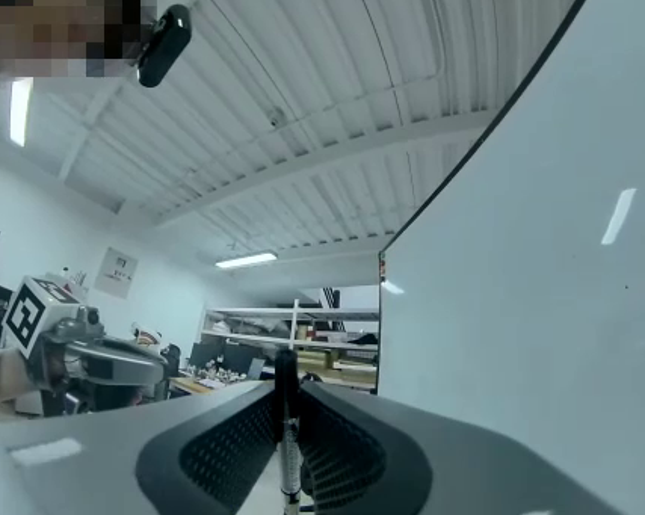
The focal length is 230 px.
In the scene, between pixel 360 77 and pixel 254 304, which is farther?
pixel 254 304

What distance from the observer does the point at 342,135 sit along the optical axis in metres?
1.72

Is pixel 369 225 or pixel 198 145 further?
pixel 369 225

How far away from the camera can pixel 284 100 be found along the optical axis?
1.46 meters

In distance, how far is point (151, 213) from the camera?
2.77 meters

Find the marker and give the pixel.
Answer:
(284, 453)

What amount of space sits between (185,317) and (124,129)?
2743mm

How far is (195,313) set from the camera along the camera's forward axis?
10.915ft

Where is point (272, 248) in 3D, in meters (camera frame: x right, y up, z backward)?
(-0.789, 0.149, -3.591)

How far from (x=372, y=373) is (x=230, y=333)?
251.7 cm

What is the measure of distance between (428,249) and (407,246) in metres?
0.13

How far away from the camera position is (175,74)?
46.52 inches

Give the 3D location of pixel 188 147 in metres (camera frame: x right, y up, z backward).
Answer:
(-1.199, 1.039, -1.787)

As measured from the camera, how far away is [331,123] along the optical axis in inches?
64.30

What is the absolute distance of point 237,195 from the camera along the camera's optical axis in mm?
2143

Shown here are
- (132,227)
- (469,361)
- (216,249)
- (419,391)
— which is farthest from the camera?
(216,249)

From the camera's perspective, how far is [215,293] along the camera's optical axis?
3788mm

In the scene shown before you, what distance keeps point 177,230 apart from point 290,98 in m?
2.70
